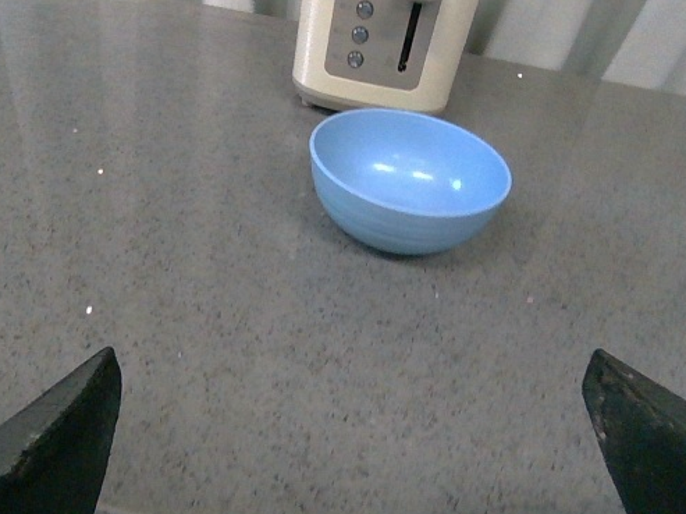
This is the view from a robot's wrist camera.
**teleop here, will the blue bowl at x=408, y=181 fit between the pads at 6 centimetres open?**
no

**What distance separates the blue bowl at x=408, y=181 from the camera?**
42.5 centimetres

